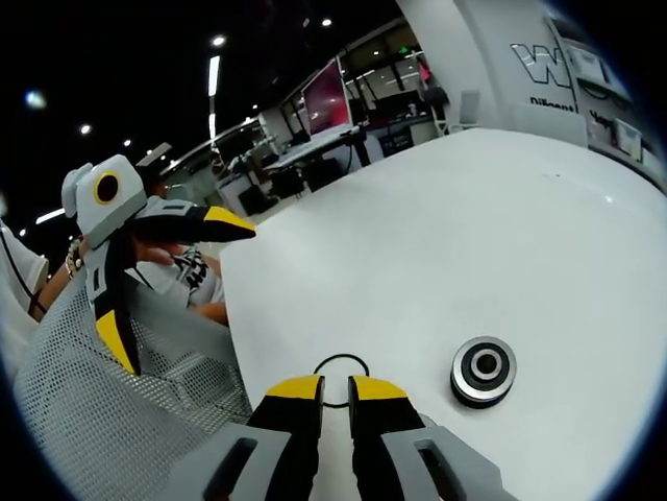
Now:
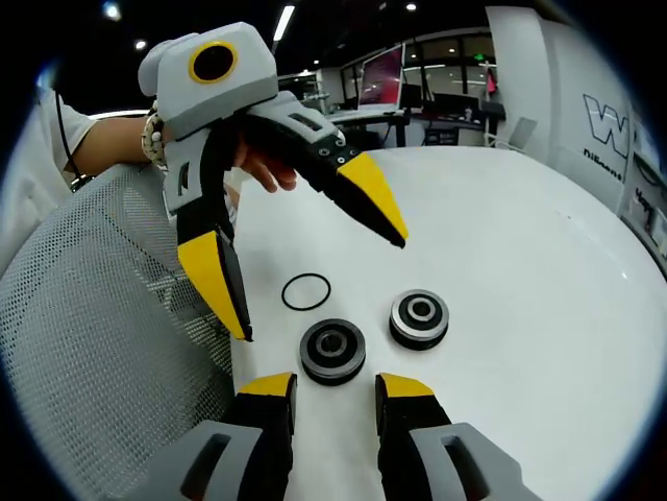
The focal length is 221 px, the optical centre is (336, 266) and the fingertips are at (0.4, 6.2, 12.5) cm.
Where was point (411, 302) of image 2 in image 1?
[474, 357]
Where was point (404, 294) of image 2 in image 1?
[465, 348]
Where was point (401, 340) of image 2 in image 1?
[470, 404]
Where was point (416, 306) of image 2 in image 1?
[480, 361]
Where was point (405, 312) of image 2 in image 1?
[469, 371]
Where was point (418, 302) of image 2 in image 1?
[482, 355]
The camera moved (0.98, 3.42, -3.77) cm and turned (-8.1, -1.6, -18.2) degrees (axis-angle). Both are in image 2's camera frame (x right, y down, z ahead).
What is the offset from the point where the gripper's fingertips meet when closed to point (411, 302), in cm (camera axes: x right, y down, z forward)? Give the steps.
Match in image 1: (474, 357)
Lens distortion: too large to triangulate
Depth: about 14.4 cm
Right of the camera: about 5.1 cm
Down from the camera: about 2.5 cm
Offset = (right, down, depth) - fingertips = (5.1, 2.5, 14.4) - (0.4, 6.2, 12.5) = (4.7, -3.7, 1.9) cm
Between the fingers? no
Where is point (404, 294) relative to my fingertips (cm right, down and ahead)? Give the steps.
Match in image 1: (465, 348)
Lens distortion: too large to triangulate
Depth: about 15.3 cm
Right of the camera: about 4.9 cm
Down from the camera: about 2.1 cm
Offset = (right, down, depth) - fingertips = (4.9, 2.1, 15.3) - (0.4, 6.2, 12.5) = (4.5, -4.1, 2.8) cm
Between the fingers? no
